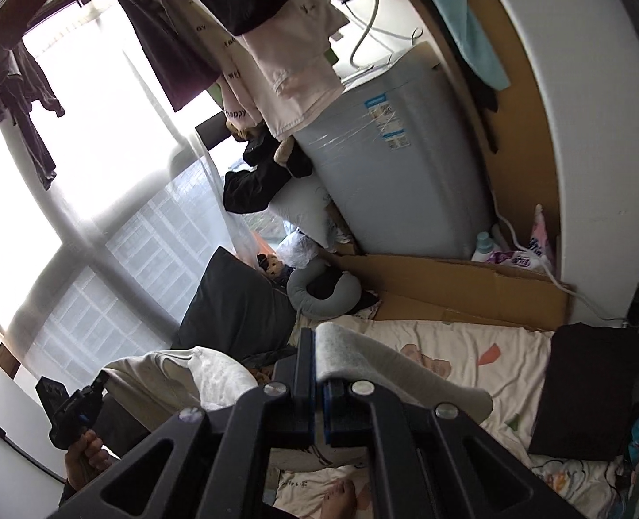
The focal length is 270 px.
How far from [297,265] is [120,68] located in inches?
46.48

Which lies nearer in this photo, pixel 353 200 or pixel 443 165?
pixel 443 165

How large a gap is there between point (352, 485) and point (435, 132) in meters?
1.002

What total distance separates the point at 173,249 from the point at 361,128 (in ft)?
2.700

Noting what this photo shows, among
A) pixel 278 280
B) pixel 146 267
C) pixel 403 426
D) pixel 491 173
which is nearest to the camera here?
pixel 403 426

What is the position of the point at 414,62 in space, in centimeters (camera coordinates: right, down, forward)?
(26.6, -54.6, 57.9)

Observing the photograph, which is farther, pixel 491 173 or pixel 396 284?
pixel 396 284

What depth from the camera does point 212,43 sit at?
0.567 m

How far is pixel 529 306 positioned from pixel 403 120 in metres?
0.610

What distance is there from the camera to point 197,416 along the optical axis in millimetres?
66

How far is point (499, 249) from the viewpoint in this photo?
688 mm

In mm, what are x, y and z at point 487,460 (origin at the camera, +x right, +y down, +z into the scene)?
(46, 54, 48)

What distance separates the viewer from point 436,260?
0.803 meters

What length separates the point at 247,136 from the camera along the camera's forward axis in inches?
37.83

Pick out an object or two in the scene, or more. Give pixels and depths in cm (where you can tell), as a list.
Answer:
- grey appliance (384, 158): 71.2 cm
- patterned bedding (468, 353): 70.9 cm
- folded black garment (587, 388)

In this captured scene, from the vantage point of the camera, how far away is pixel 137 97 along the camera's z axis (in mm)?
769

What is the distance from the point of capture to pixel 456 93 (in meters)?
0.681

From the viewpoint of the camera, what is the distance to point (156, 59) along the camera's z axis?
56.4cm
